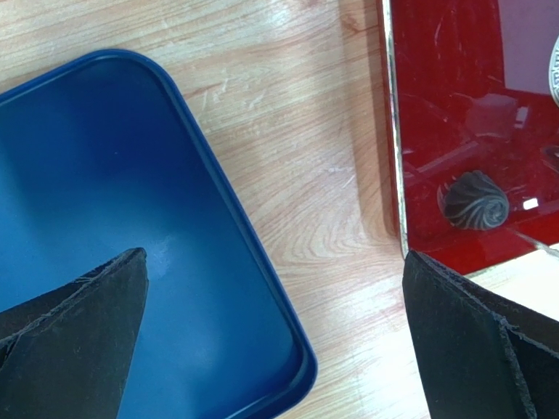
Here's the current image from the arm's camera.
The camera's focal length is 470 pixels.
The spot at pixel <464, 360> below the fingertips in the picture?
yes

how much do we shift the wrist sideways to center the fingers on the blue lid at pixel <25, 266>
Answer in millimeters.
99mm to the left

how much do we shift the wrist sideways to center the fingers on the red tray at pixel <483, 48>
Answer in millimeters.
91mm to the right

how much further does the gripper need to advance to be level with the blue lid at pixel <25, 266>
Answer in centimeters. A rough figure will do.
~2cm

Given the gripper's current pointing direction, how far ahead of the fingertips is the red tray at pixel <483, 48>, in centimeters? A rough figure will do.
~11cm

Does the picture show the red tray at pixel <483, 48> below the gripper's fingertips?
no

